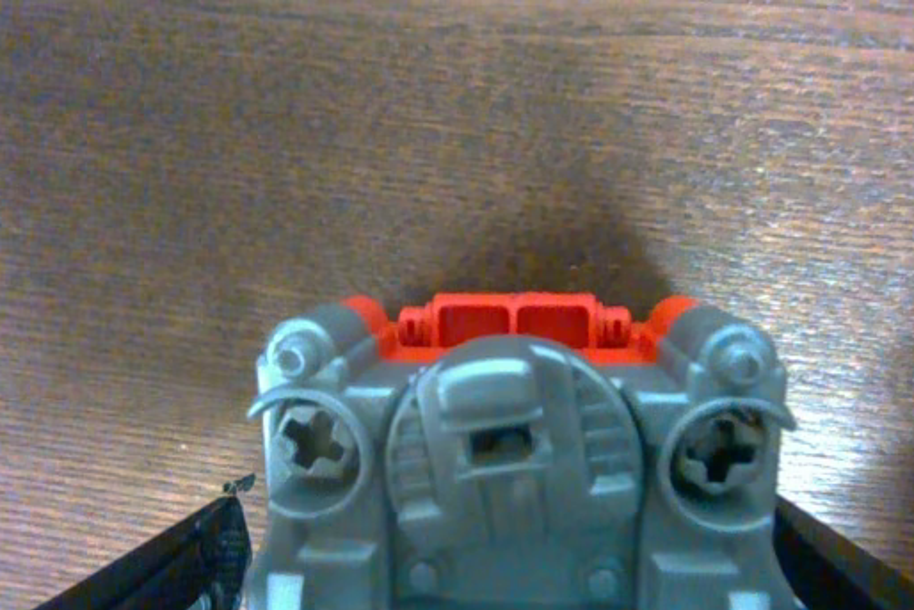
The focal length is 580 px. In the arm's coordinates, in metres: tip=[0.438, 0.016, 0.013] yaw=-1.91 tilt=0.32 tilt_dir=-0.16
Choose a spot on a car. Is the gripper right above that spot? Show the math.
Car: pixel (513, 465)
Going straight down, the gripper lands at: (479, 529)
Gap right in the picture ≈ 0.006 m
Gap up in the picture ≈ 0.020 m
Picture right, in the arm's axes = (cos(yaw), sin(yaw)) = (cos(-1.91), sin(-1.91)) = (-0.333, -0.943)
Picture up, in the arm's axes = (-sin(yaw), cos(yaw)) = (0.943, -0.333)
Move = gap right × picture right + gap up × picture up = 0.006 × (-0.333, -0.943) + 0.020 × (0.943, -0.333) = (0.017, -0.012) m
Goal = tip + move = (0.438, 0.016) + (0.017, -0.012) = (0.455, 0.004) m
Distance to move = √(0.017² + (-0.012)²) = 0.021 m
Lined up (within 0.02 m)? 0.021 ≥ 0.02, so no
